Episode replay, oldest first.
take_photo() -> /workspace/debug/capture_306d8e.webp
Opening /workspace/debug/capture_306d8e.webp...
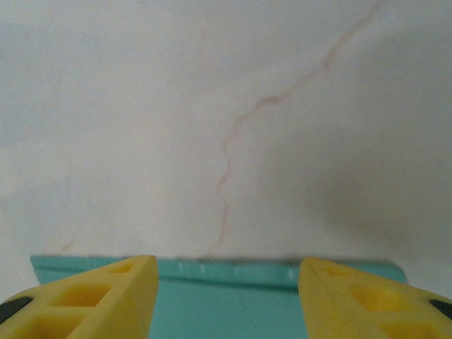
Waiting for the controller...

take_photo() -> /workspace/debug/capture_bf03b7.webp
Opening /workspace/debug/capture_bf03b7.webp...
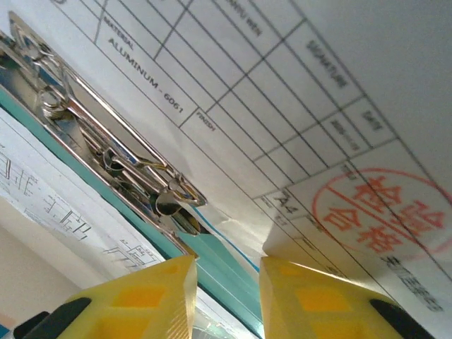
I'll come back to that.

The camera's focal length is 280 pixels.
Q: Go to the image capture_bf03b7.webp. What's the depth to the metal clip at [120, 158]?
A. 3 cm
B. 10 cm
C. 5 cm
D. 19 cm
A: B. 10 cm
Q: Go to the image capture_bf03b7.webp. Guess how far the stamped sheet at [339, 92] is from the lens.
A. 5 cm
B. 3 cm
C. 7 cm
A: A. 5 cm
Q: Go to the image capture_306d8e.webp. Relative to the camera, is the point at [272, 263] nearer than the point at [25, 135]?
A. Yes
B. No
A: A. Yes
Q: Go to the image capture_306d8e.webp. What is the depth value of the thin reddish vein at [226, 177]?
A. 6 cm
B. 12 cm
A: B. 12 cm
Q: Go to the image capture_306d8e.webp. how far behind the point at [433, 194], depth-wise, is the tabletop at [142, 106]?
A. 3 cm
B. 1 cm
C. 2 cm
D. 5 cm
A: D. 5 cm
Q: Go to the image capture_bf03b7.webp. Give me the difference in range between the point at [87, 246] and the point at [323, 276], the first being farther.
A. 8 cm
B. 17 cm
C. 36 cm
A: B. 17 cm
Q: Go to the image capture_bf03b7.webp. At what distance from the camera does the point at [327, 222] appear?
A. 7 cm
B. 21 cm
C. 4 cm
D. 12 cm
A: A. 7 cm
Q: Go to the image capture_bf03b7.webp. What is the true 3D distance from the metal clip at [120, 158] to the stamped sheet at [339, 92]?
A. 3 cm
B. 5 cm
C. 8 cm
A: C. 8 cm
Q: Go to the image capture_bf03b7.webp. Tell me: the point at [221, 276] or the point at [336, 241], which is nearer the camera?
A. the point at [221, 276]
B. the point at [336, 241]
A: B. the point at [336, 241]
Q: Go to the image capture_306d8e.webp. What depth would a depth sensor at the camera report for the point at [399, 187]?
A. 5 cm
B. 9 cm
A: B. 9 cm
